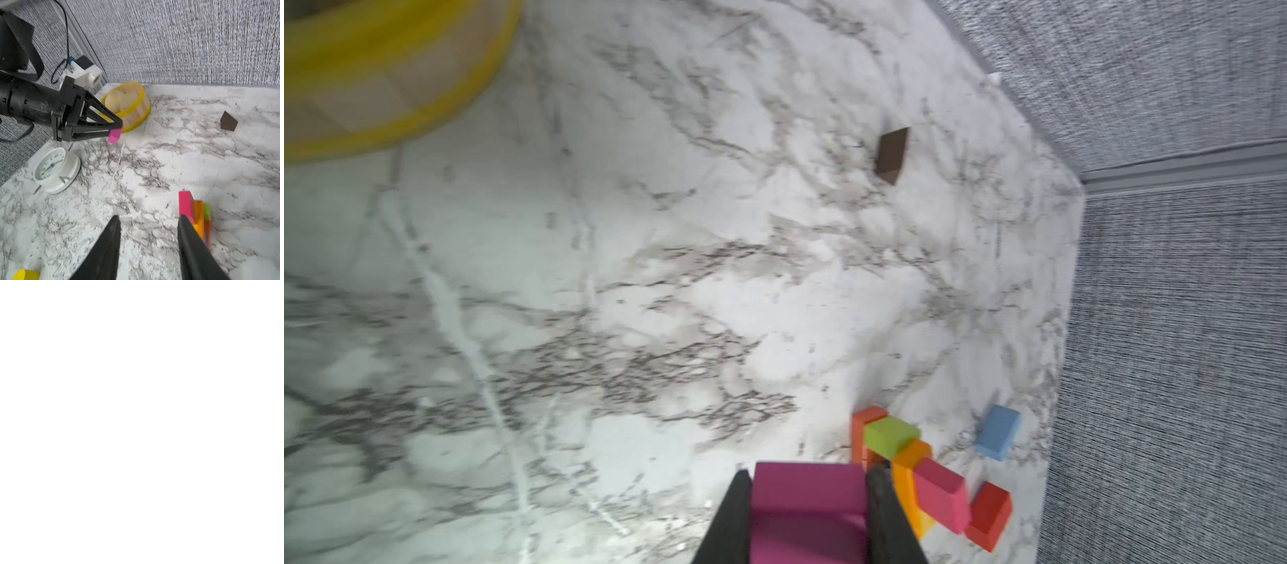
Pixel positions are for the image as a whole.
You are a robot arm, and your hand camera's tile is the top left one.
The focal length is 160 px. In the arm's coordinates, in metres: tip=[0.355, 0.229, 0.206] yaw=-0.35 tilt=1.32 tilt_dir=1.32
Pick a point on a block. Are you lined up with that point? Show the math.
Block: at (114, 136)
Spot straight below the gripper: (196, 276)
Offset right in the picture: about -0.084 m
Offset up in the picture: about 0.164 m
Picture right, in the arm's axes = (cos(yaw), sin(yaw)) = (cos(-0.35), sin(-0.35)) = (0.939, -0.343)
Picture up, in the arm's axes = (-sin(yaw), cos(yaw)) = (0.343, 0.939)
Move = offset right * picture right + offset up * picture up = -0.084 * (0.939, -0.343) + 0.164 * (0.343, 0.939) = (-0.023, 0.183) m
New position = tip + move = (0.355, 0.229) + (-0.023, 0.183) = (0.332, 0.412) m
Distance to move = sqrt((-0.023)^2 + 0.183^2) = 0.184 m
Lined up (within 0.02 m)? 0.184 >= 0.02, so no
